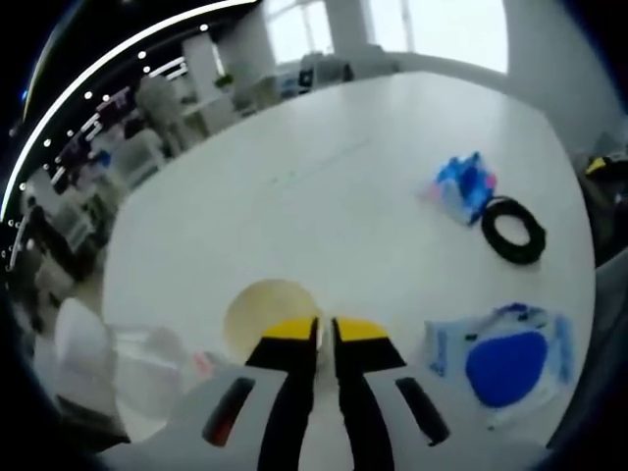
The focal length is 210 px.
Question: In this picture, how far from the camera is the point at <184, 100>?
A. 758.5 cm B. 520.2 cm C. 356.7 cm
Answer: C. 356.7 cm

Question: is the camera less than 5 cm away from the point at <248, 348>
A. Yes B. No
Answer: B. No

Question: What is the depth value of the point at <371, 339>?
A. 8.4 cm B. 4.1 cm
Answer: A. 8.4 cm

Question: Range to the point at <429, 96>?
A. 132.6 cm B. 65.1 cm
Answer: B. 65.1 cm

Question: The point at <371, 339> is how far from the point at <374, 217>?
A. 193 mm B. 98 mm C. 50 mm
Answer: A. 193 mm

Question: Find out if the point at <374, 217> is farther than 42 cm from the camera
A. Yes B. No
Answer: B. No

